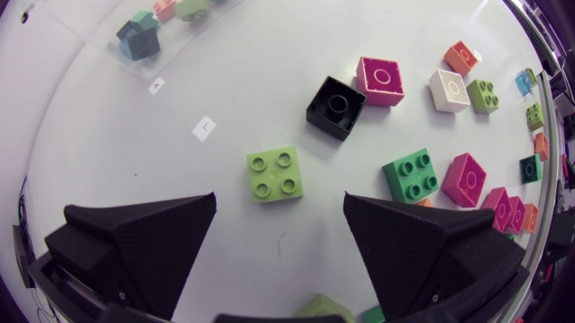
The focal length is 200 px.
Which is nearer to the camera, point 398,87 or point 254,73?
point 398,87

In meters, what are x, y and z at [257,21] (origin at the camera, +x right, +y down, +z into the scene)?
(-0.023, -0.132, 0.184)

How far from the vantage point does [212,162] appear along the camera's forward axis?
0.15m

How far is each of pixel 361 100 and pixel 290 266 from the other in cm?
12.6

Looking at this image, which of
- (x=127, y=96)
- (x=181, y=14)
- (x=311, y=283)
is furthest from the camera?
(x=127, y=96)

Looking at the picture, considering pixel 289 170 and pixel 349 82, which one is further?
pixel 349 82

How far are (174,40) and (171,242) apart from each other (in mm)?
194

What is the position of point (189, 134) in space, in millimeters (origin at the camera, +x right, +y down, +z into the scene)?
(-75, -10, 159)

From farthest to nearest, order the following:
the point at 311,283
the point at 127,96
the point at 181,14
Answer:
the point at 127,96 > the point at 181,14 > the point at 311,283

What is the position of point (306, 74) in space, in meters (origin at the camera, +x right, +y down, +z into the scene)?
(0.023, -0.059, 0.160)

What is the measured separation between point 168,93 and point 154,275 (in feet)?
0.56

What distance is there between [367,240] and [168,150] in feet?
0.53

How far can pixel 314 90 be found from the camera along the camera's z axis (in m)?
0.16

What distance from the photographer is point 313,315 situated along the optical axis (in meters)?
0.10

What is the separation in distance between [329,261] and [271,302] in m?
0.05

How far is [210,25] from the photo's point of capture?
19.1cm

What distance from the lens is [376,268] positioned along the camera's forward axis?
6.7 centimetres

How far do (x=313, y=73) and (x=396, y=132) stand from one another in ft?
0.27

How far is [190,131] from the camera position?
0.16 meters

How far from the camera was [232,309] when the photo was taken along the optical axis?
119mm

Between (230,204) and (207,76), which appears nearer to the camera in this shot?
(230,204)

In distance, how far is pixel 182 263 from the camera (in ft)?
0.22

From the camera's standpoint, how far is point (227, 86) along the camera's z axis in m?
0.17
